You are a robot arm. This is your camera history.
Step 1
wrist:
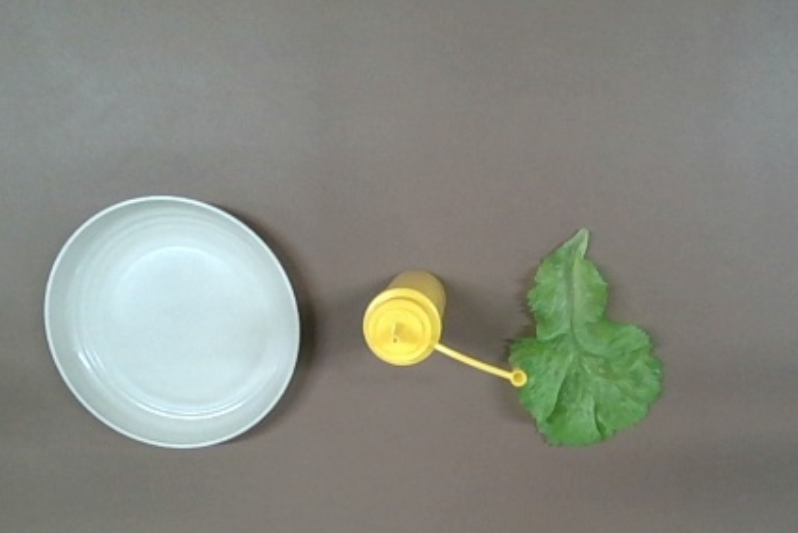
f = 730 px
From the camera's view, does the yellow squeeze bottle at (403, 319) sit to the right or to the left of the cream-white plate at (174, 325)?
Right.

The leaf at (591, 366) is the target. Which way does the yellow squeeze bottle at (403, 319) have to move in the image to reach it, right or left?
Right.

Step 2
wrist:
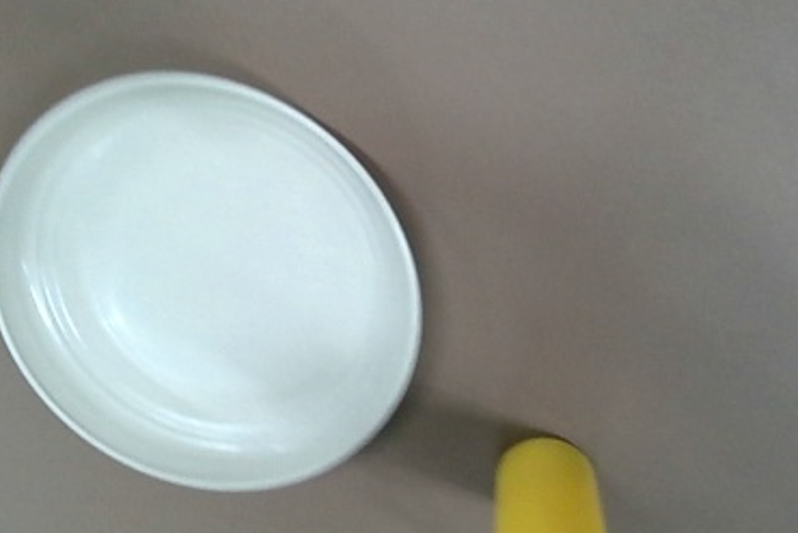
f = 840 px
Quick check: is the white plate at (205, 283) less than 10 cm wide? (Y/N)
N.

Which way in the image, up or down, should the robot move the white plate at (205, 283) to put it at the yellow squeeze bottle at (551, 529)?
Down.

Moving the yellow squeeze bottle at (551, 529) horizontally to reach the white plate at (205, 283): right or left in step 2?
Left.

